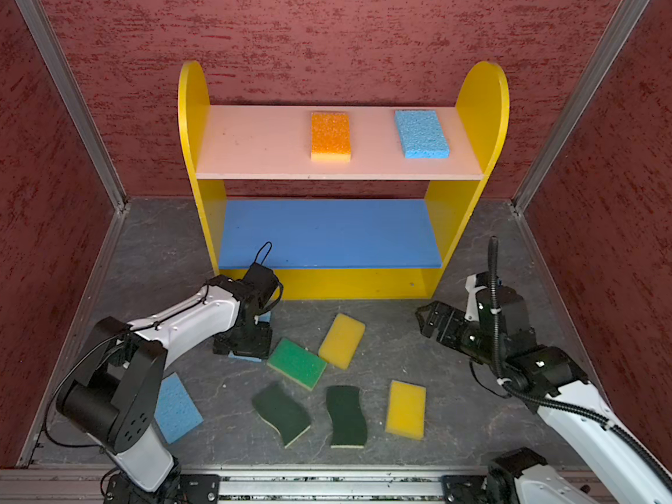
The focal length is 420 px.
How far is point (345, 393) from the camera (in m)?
0.874
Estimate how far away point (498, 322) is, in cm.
59.3
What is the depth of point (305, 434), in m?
0.828
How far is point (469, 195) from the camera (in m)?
0.757
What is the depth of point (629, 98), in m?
0.863
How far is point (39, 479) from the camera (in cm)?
79.7
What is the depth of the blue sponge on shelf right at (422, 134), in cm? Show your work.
Edge pixels: (399, 134), (445, 134)
Actual span: about 8.3 cm
Apparent span = 445 - 399 = 46 px
Depth = focal length * actual span / apparent span = 420 * 8.3 / 46 = 75.8 cm
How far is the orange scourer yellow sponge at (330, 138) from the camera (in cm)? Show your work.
Edge pixels: (309, 138), (352, 138)
Actual span: about 7.6 cm
Apparent span = 352 - 309 = 43 px
Depth = focal length * actual span / apparent span = 420 * 7.6 / 43 = 74.2 cm
